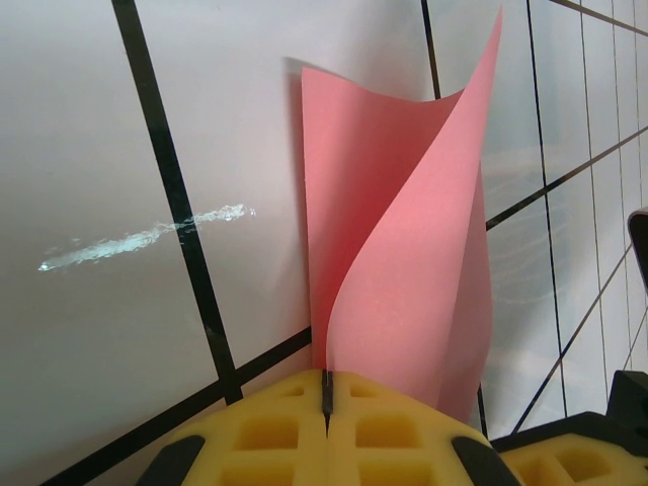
### To get to the faint white scuff, must the paper @ <401, 313> move right or left in the picture?
left

### Versus the paper @ <401, 313>, is the faint white scuff closer or farther in camera depth?
closer

